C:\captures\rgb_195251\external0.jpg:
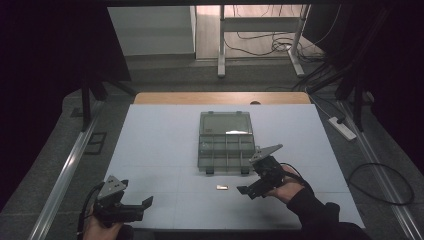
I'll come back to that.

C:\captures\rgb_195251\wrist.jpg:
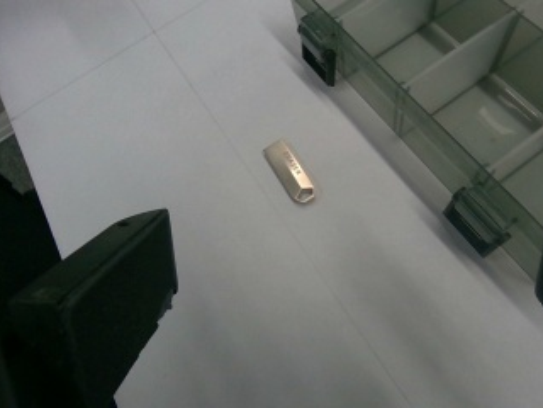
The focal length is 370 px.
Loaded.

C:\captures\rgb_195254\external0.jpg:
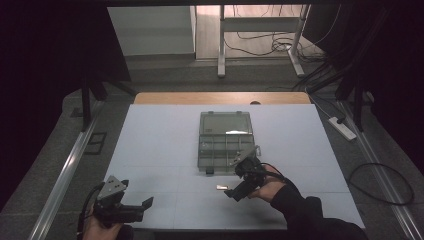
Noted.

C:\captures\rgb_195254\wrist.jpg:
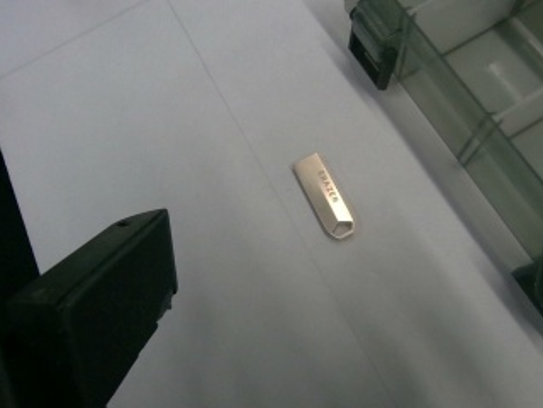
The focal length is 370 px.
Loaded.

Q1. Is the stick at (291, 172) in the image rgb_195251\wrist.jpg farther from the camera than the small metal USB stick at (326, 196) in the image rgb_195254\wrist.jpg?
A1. Yes.

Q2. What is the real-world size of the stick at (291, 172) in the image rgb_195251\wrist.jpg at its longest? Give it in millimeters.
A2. 37 mm.

